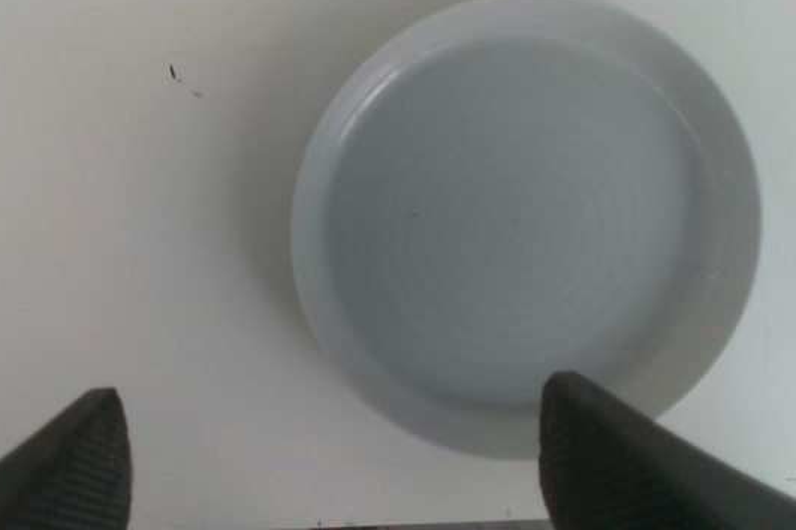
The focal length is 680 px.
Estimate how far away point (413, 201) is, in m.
0.271
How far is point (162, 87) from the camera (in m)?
0.274
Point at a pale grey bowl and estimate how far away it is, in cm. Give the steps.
Pixel: (527, 216)
Edges: (298, 294), (746, 149)
Size in pixels = sqrt((746 - 298)**2 + (294 - 149)**2) = 471 px
Real size ~ 18.3 cm
Distance = focal length * real size / size in pixels = 680 * 18.3 / 471 = 26.4 cm
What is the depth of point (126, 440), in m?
0.118
